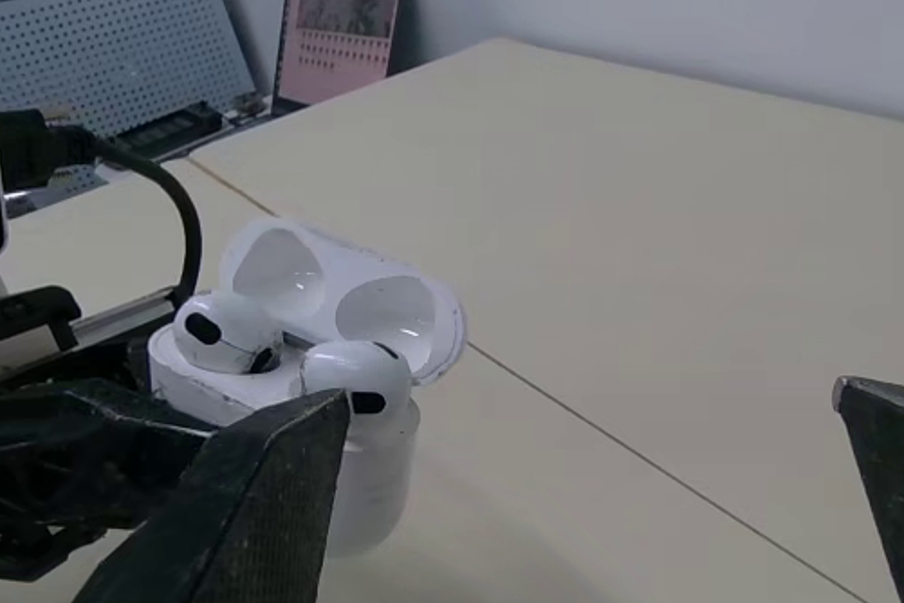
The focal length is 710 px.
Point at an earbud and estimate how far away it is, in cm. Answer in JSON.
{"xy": [224, 334], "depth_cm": 13.4}
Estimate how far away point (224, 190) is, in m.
0.611
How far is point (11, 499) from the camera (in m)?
0.133
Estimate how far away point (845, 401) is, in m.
0.100
